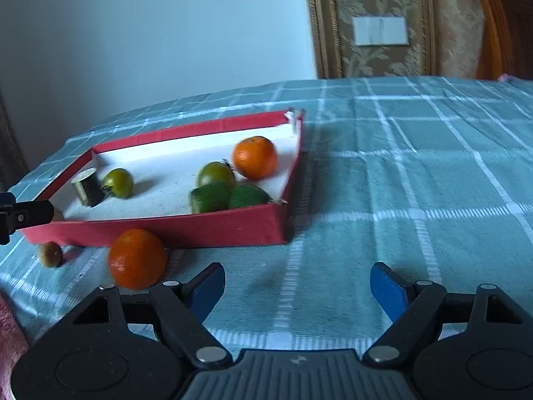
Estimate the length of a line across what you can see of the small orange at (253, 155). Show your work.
Real span ≈ 4.0 cm
Opposite edges: (248, 138), (261, 178)
Span in the image = √((261 − 248)² + (178 − 138)²) = 42 px
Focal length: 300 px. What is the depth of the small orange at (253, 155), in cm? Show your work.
Depth = focal length × real span / span in the image = 300 × 4.0 / 42 = 28.6 cm
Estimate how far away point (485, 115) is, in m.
0.37
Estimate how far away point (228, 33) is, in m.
0.79
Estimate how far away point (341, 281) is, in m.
0.17
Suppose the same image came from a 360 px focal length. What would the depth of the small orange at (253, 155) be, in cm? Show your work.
Depth = focal length × real span / span in the image = 360 × 4.0 / 42 = 34.3 cm
